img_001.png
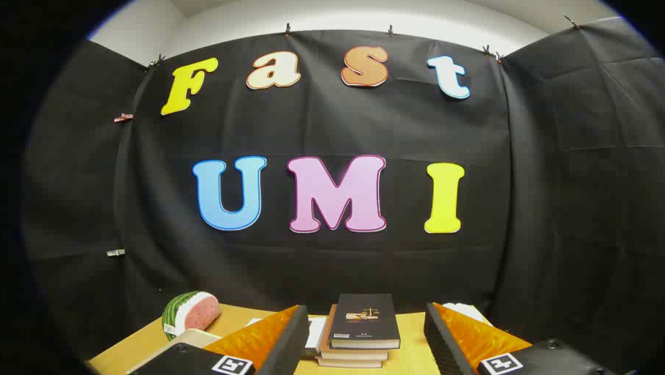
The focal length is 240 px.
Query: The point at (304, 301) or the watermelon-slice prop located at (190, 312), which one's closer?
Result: The watermelon-slice prop located at (190, 312).
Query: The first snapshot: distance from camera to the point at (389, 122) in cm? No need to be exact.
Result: Approximately 87 centimetres.
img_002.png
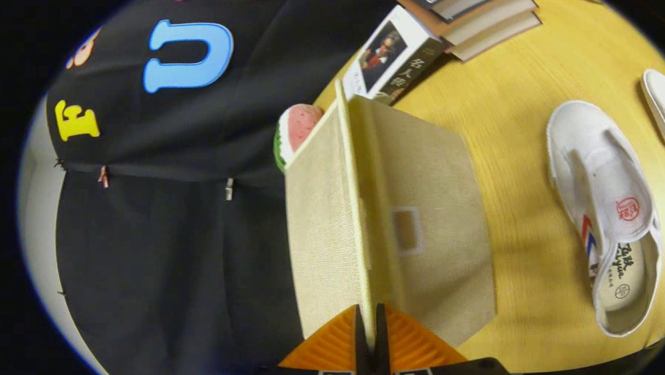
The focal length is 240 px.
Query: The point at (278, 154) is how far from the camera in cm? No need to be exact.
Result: Approximately 59 centimetres.
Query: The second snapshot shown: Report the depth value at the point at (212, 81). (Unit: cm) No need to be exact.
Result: Approximately 66 centimetres.
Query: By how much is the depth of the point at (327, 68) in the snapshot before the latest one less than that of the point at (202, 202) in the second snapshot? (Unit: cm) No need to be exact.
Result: 15 centimetres.
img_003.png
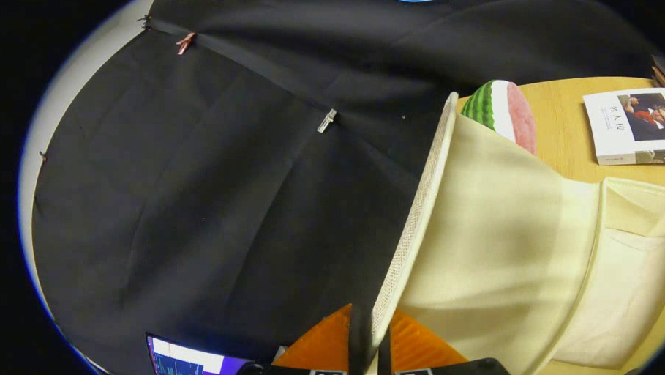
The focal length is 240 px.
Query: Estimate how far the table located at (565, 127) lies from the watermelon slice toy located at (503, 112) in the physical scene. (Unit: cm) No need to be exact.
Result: Approximately 17 centimetres.
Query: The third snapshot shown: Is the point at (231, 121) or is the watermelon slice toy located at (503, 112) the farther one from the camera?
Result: The point at (231, 121).
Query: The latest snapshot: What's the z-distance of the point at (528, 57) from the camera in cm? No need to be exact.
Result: Approximately 37 centimetres.
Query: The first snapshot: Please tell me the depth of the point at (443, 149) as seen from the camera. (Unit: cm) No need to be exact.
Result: Approximately 86 centimetres.
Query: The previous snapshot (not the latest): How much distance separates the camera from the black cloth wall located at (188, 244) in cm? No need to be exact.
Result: Approximately 93 centimetres.
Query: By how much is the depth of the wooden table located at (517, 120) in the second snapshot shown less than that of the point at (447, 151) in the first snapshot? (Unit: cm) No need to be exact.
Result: 65 centimetres.
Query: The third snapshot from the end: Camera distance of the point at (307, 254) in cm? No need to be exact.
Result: Approximately 87 centimetres.
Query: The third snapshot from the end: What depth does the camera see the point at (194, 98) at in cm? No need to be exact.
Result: Approximately 89 centimetres.
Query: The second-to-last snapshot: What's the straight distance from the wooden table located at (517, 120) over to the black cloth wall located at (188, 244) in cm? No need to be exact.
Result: Approximately 120 centimetres.
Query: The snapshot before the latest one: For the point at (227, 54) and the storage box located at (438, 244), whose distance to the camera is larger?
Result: The point at (227, 54).
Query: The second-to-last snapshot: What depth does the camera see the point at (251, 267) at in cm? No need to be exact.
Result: Approximately 99 centimetres.
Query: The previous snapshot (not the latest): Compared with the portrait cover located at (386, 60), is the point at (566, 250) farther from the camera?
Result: No.
